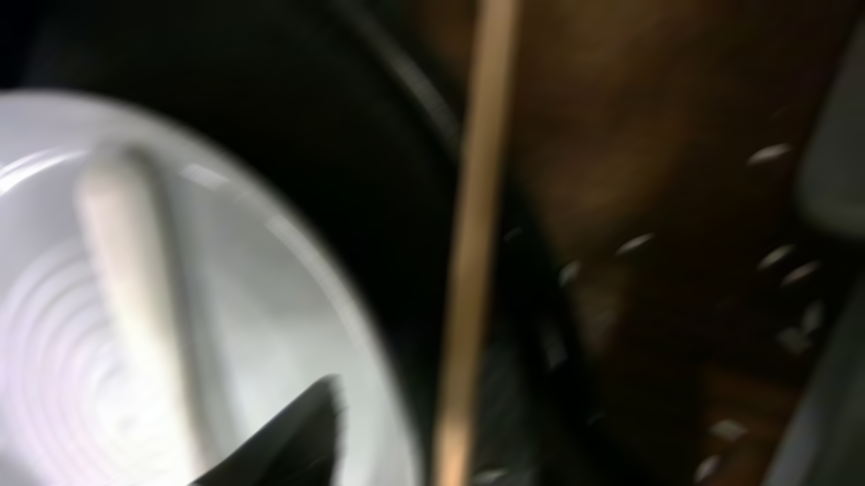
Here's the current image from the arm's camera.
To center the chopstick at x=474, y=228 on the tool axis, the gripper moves 1.0 centimetres to the right and 3.4 centimetres up.
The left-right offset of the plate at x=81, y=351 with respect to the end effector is 11.6 centimetres to the left.
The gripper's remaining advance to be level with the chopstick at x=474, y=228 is 1.7 centimetres.
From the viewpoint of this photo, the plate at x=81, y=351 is 14.5 centimetres away.
